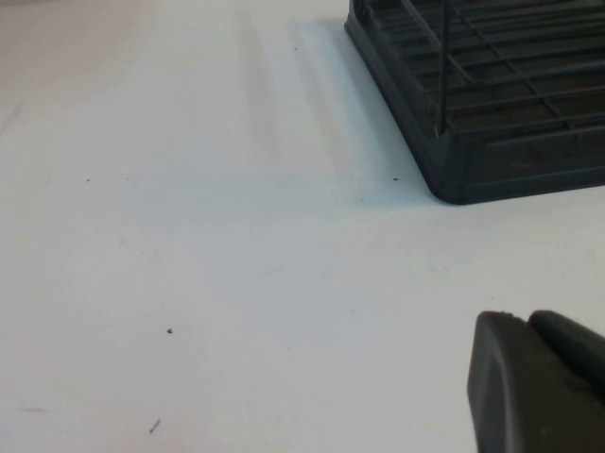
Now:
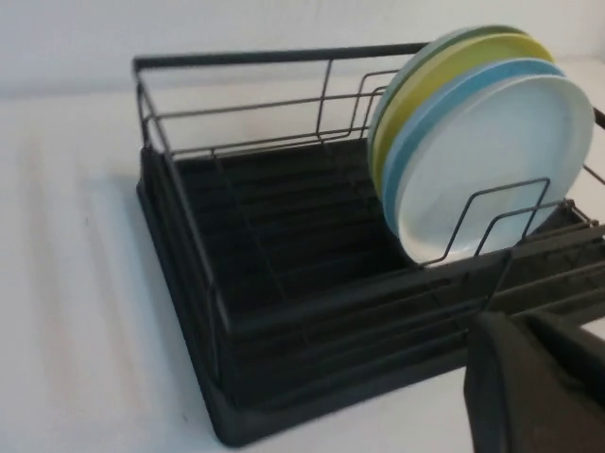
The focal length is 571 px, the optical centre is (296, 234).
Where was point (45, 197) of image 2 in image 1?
[257, 37]
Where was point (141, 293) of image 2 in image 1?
[349, 98]
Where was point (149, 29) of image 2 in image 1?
out of view
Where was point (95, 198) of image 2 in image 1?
[304, 35]
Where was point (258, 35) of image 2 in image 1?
out of view
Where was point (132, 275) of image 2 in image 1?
[340, 85]
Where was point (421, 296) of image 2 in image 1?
out of view
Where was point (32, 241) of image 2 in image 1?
[245, 66]
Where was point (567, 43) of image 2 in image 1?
out of view
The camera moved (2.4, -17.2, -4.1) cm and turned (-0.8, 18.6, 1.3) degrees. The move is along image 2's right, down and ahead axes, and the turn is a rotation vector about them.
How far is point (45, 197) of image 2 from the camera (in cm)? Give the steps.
Match in image 1: (257, 37)
Lens distortion: small
Without the rotation = (257, 37) rotated by (0.8, -18.6, -1.3) degrees = (53, 15)
Parallax in y = 15 − 197 = -182 px
Pixels from centre = 15 − 234 = -219 px
Depth = (focal length × move down − pixels from centre × move ahead) ÷ parallax = (571 × (-17.2) − (-219) × (-4.1)) ÷ (-182) = (-9821.2 − 897.9) ÷ (-182) = -10719.1 ÷ (-182) = 58.9 cm
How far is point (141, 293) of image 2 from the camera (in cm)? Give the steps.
Match in image 1: (349, 98)
Lens distortion: small
Without the rotation = (349, 98) rotated by (0.8, -18.6, -1.3) degrees = (158, 87)
Parallax in y = 87 − 293 = -206 px
Pixels from centre = 87 − 234 = -147 px
Depth = (focal length × move down − pixels from centre × move ahead) ÷ parallax = (571 × (-17.2) − (-147) × (-4.1)) ÷ (-206) = (-9821.2 − 602.7) ÷ (-206) = -10423.9 ÷ (-206) = 50.6 cm
